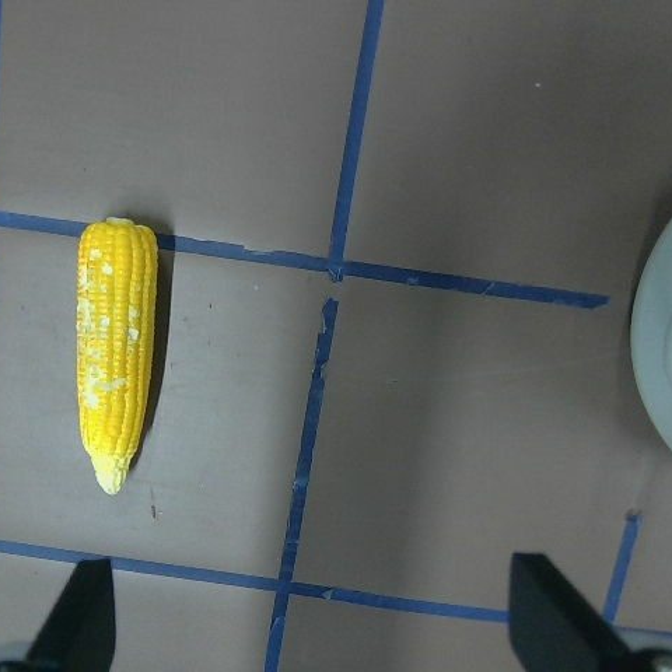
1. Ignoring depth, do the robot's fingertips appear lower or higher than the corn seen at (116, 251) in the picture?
In the picture, the robot's fingertips appear lower than the corn seen at (116, 251).
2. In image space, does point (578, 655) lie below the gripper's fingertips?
Yes.
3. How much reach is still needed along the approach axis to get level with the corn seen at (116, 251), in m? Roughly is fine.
About 0.24 m.
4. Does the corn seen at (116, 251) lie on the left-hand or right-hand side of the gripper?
For the corn seen at (116, 251), it's left.
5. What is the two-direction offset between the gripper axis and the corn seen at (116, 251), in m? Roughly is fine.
Move 0.10 m left and 0.08 m up.
